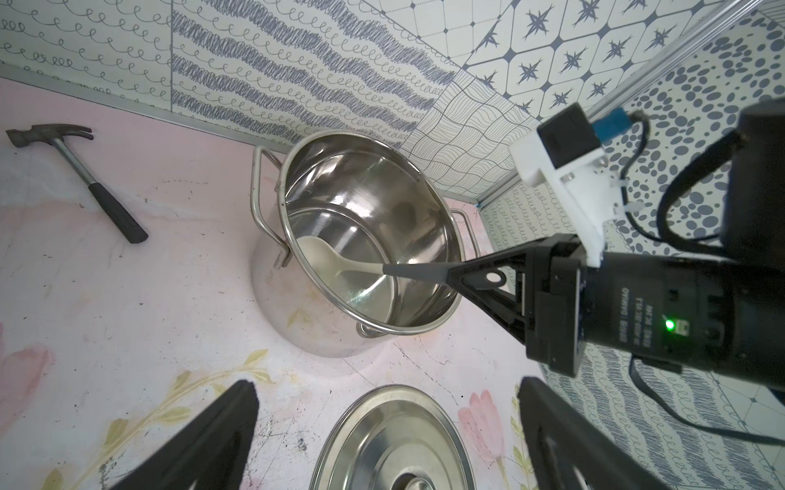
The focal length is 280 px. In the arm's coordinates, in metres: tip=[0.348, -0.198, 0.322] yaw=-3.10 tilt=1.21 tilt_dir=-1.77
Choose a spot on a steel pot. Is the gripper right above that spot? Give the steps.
Steel pot: pixel (348, 182)
Spot straight below the gripper: (241, 447)
Gap right in the picture: about 0.050 m
Gap up in the picture: about 0.334 m
Picture right, in the arm's axes = (cos(yaw), sin(yaw)) = (cos(-3.10), sin(-3.10)) = (-0.999, -0.042)
Picture up, in the arm's axes = (-sin(yaw), cos(yaw)) = (0.042, -0.999)
Move = gap right * picture right + gap up * picture up = 0.050 * (-0.999, -0.042) + 0.334 * (0.042, -0.999) = (-0.036, -0.336) m
New position = tip + move = (0.348, -0.198) + (-0.036, -0.336) = (0.312, -0.534) m
Length of the move = sqrt((-0.036)^2 + (-0.336)^2) = 0.338 m
Lined up (within 0.02 m)? 0.338 >= 0.02, so no
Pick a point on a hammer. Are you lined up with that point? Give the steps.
Hammer: pixel (116, 211)
Spot straight below the gripper: (241, 447)
Gap right in the picture: about -0.203 m
Gap up in the picture: about 0.205 m
Picture right, in the arm's axes = (cos(yaw), sin(yaw)) = (cos(-3.10), sin(-3.10)) = (-0.999, -0.042)
Picture up, in the arm's axes = (-sin(yaw), cos(yaw)) = (0.042, -0.999)
Move = gap right * picture right + gap up * picture up = -0.203 * (-0.999, -0.042) + 0.205 * (0.042, -0.999) = (0.211, -0.196) m
New position = tip + move = (0.348, -0.198) + (0.211, -0.196) = (0.559, -0.394) m
Length of the move = sqrt(0.211^2 + (-0.196)^2) = 0.288 m
Lined up (within 0.02 m)? 0.288 >= 0.02, so no
